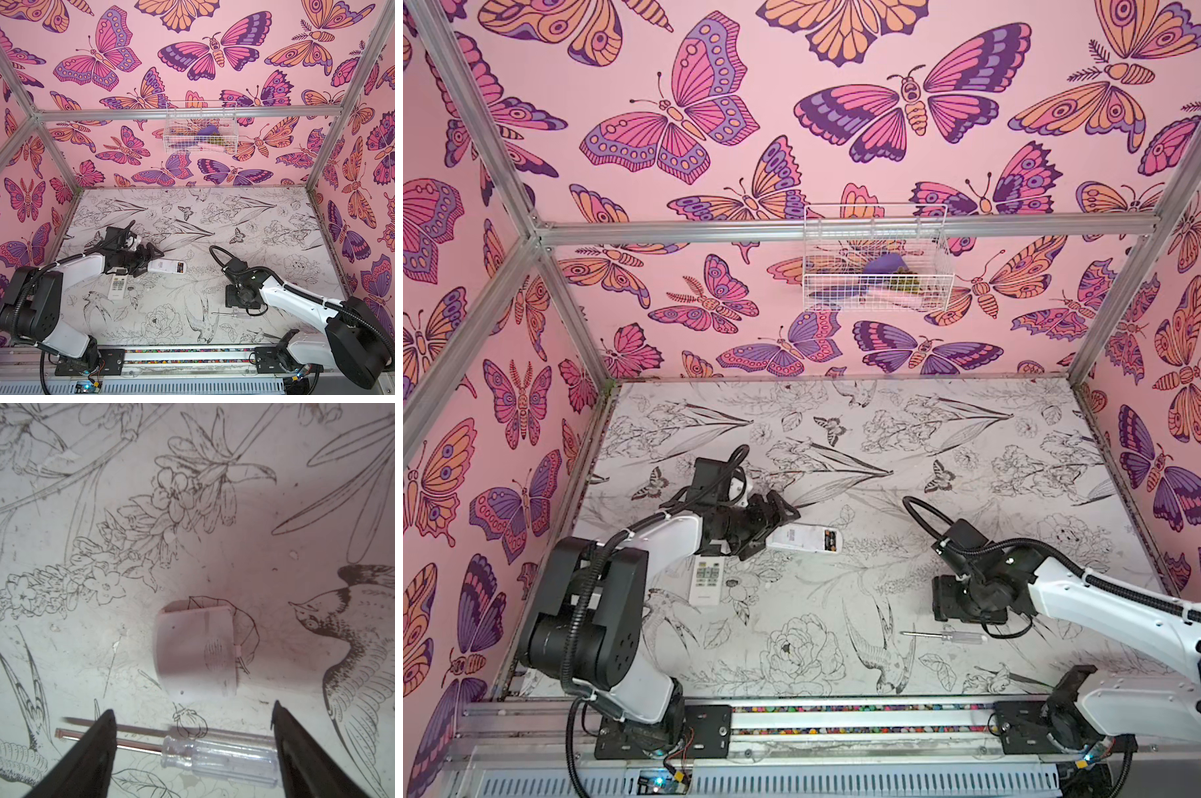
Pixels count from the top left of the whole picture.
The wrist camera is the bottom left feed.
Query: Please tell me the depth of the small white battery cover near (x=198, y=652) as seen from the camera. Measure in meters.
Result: ~0.123m
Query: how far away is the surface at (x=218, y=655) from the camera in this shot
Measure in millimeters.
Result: ~122mm
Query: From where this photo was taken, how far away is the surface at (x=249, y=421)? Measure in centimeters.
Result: ~9.3cm
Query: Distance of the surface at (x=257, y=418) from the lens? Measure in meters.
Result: ~0.092m
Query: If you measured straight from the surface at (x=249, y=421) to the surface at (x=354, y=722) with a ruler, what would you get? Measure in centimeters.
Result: ~15.2cm
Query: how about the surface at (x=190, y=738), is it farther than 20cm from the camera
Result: no
